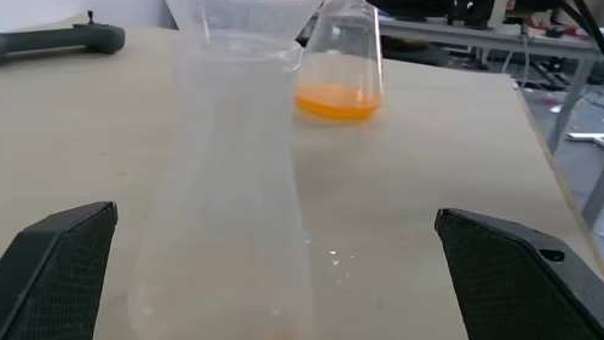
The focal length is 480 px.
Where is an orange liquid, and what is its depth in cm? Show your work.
Pixel: (334, 102)
Edge pixels: (336, 119), (339, 85)
Apparent span = sqrt((339 - 336)^2 + (119 - 85)^2) = 34 px
Actual span: about 3.4 cm
Depth = focal length * actual span / apparent span = 480 * 3.4 / 34 = 48.0 cm
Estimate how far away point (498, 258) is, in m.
0.082
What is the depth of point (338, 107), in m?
0.476
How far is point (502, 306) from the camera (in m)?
0.079
